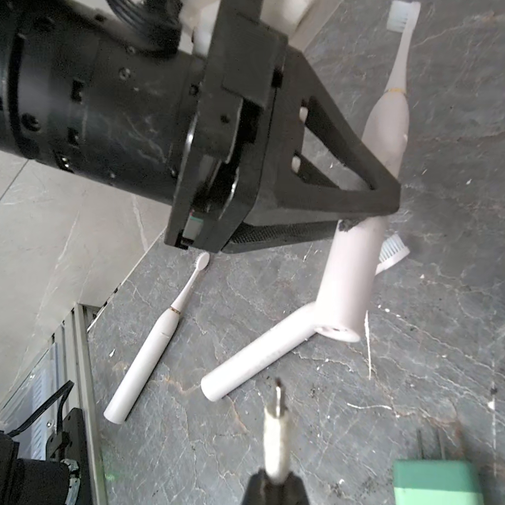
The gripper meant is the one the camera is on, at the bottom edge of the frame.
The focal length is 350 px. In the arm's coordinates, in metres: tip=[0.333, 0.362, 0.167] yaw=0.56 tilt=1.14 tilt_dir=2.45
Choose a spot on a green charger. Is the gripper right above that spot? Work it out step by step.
Green charger: pixel (438, 490)
Going straight down, the gripper lands at: (281, 491)
Offset right in the picture ~ 0.013 m
Offset up in the picture ~ 0.010 m
Picture right, in the arm's axes = (cos(yaw), sin(yaw)) = (cos(0.56), sin(0.56)) = (0.847, 0.531)
Picture up, in the arm's axes = (-sin(yaw), cos(yaw)) = (-0.531, 0.847)
Move = offset right * picture right + offset up * picture up = 0.013 * (0.847, 0.531) + 0.010 * (-0.531, 0.847) = (0.006, 0.015) m
Goal = tip + move = (0.333, 0.362) + (0.006, 0.015) = (0.339, 0.377) m
Distance to move = sqrt(0.006**2 + 0.015**2) = 0.016 m
Lined up (within 0.02 m)? 0.016 < 0.02, so yes
